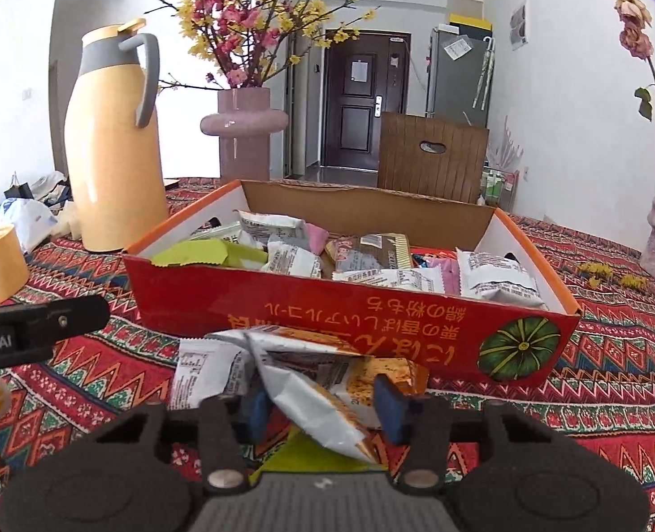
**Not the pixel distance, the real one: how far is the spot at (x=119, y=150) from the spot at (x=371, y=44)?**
470.3cm

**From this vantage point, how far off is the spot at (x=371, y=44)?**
387.6cm

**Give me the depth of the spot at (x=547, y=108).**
131.3cm

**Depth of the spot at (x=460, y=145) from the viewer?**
106.7cm

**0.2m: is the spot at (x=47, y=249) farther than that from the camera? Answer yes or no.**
yes

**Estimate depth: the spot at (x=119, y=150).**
33.4cm

